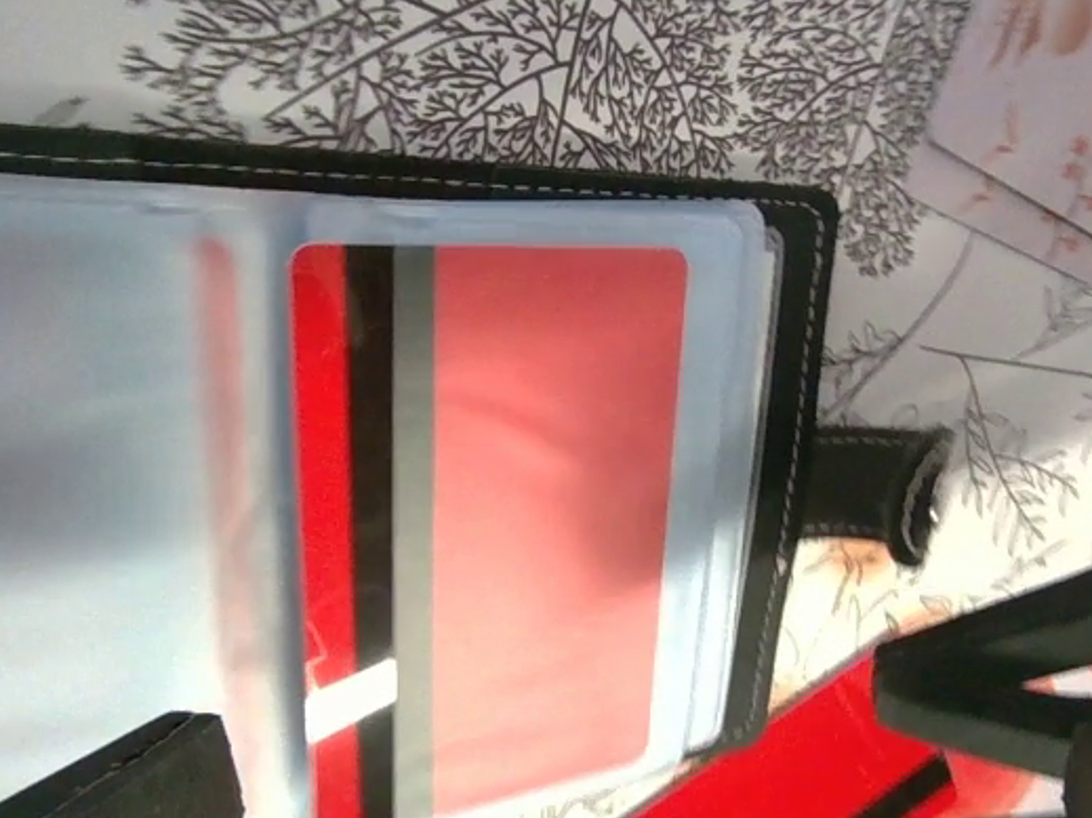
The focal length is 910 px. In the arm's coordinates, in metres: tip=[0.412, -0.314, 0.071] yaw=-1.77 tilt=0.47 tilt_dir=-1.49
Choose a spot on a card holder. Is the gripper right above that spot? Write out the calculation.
Card holder: at (22, 472)
Where the gripper would land: (522, 586)
Offset right in the image ≈ -0.058 m
Offset up in the image ≈ 0.027 m
Image right, in the arm's axes = (cos(yaw), sin(yaw)) = (cos(-1.77), sin(-1.77)) = (-0.198, -0.980)
Image up, in the arm's axes = (-sin(yaw), cos(yaw)) = (0.980, -0.198)
Move = offset right × image right + offset up × image up = -0.058 × (-0.198, -0.980) + 0.027 × (0.980, -0.198) = (0.038, 0.051) m
Goal = tip + move = (0.412, -0.314) + (0.038, 0.051) = (0.450, -0.263) m
Length of the move = √(0.038² + 0.051²) = 0.064 m
Lined up (within 0.02 m)? 0.064 ≥ 0.02, so no
